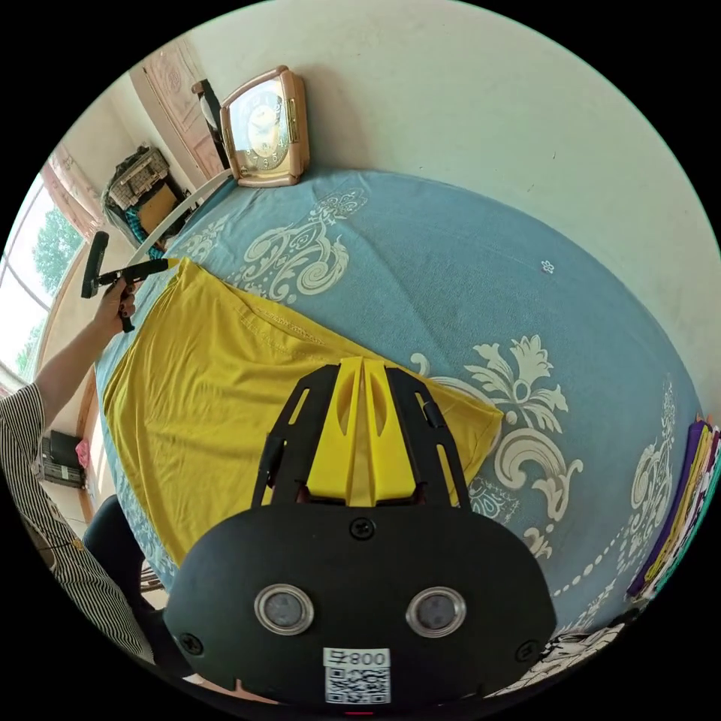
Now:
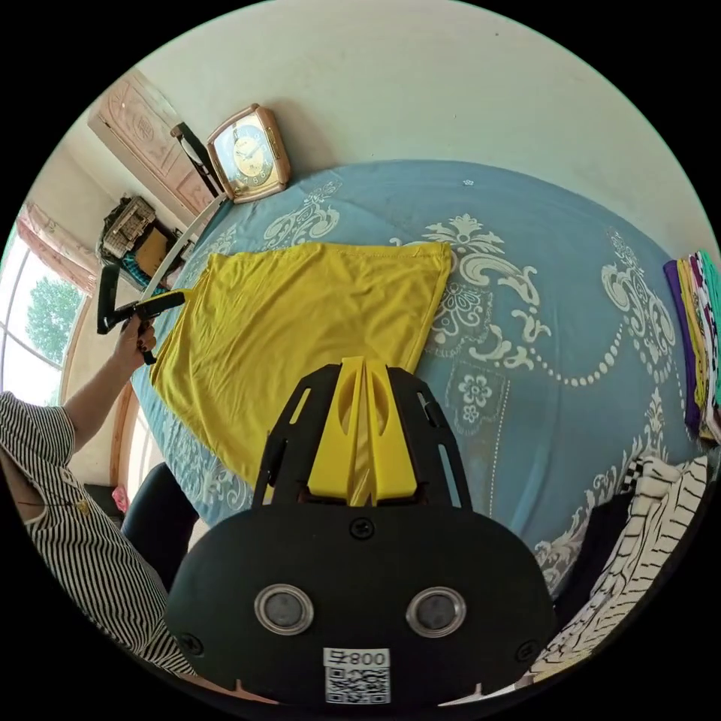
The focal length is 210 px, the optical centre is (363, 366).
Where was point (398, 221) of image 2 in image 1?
[434, 314]
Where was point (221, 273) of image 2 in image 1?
[184, 296]
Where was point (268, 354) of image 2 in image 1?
[213, 474]
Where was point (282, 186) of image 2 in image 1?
[292, 179]
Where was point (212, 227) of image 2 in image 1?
[204, 210]
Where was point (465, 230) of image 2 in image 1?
[528, 374]
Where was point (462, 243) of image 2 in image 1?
[517, 402]
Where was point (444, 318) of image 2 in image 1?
hidden
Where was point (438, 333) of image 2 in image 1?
hidden
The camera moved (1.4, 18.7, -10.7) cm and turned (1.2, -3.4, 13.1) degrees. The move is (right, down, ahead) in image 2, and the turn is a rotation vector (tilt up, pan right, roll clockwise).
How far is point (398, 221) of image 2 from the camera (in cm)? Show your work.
Match in image 1: (434, 314)
Lens distortion: too large to triangulate
Depth ≈ 31.9 cm
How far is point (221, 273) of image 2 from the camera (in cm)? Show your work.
Match in image 1: (184, 296)
Lens distortion: too large to triangulate
Depth ≈ 44.2 cm
